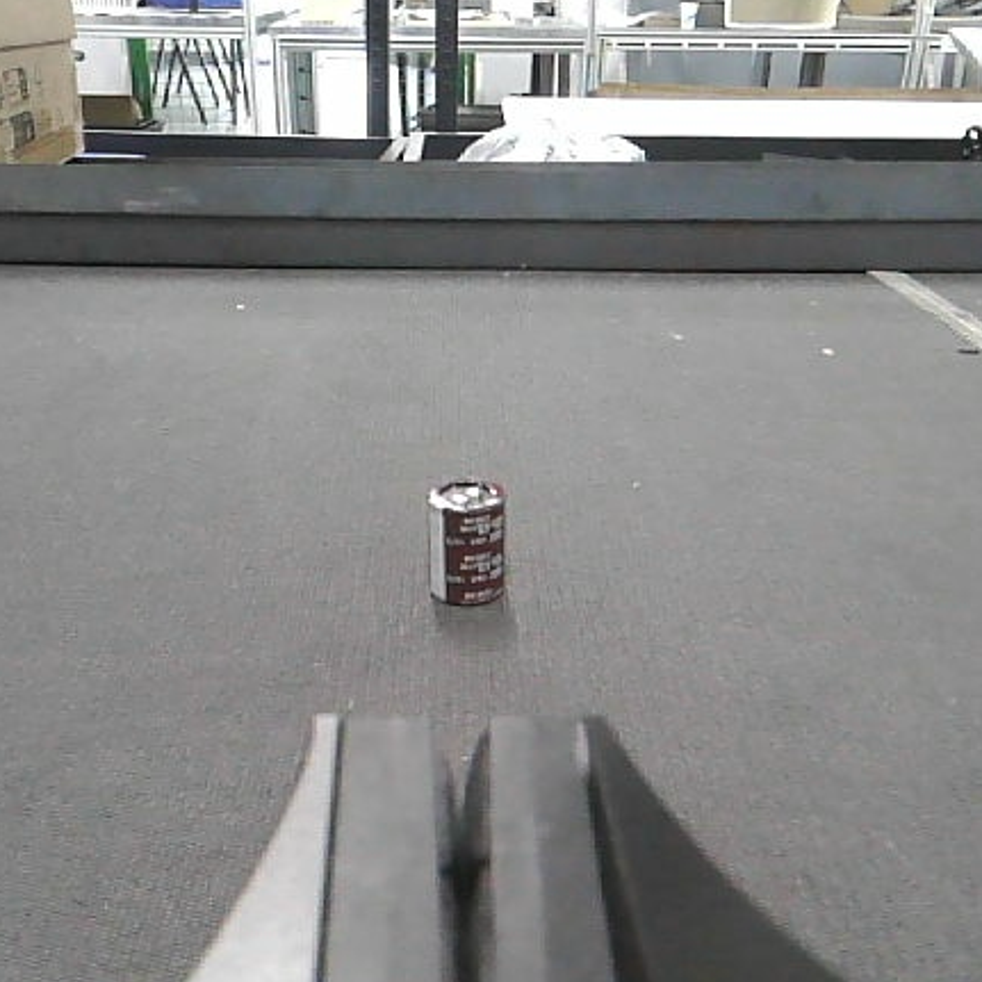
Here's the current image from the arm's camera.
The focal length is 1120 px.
Check whether the width of the cylindrical capacitor is under 45mm. Return a boolean.
True
Quick question, how long is the cylindrical capacitor?
close to 48mm
Report the depth value at the cylindrical capacitor.
Maybe 419mm.
